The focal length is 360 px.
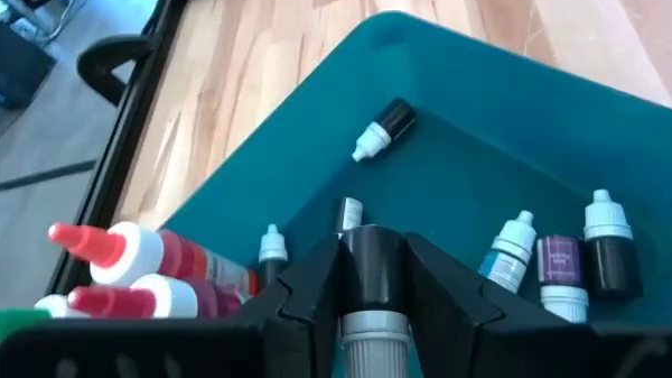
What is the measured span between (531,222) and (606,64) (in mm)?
109

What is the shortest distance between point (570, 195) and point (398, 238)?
0.133m

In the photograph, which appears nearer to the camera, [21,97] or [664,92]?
[664,92]

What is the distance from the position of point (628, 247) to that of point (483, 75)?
0.099 metres

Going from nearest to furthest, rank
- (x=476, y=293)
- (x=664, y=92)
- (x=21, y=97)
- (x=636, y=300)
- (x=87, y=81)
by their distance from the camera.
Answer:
(x=476, y=293) → (x=636, y=300) → (x=664, y=92) → (x=87, y=81) → (x=21, y=97)

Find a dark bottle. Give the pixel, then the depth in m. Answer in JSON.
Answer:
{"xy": [370, 268], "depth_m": 0.091}

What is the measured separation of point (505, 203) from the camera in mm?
193

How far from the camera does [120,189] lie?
0.331 meters

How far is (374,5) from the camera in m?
0.310

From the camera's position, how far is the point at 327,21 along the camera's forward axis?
1.069 ft

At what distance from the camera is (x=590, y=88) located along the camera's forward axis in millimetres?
136

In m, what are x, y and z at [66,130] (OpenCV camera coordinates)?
(-1.649, -0.356, 2.221)

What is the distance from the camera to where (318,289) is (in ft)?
0.229

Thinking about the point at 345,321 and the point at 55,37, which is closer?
the point at 345,321

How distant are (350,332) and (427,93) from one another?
0.581ft

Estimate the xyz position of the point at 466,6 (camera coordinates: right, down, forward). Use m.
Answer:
(0.098, -0.137, 0.269)

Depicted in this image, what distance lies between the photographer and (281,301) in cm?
6.5

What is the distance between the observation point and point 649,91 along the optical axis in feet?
0.627
